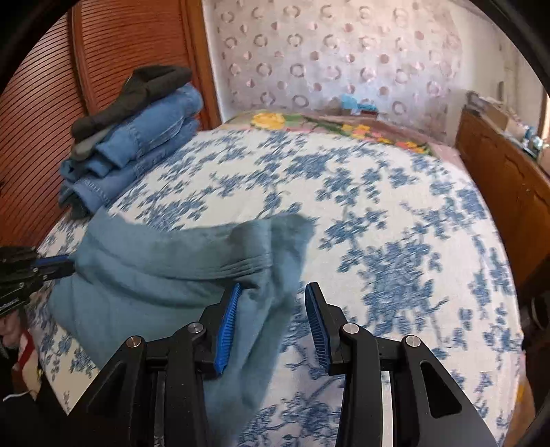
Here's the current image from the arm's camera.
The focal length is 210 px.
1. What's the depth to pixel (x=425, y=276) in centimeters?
Approximately 13.4 cm
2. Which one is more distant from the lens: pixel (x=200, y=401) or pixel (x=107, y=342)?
Pixel (x=107, y=342)
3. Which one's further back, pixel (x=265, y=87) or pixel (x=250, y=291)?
Pixel (x=265, y=87)
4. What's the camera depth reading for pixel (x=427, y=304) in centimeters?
Approximately 11.9 cm
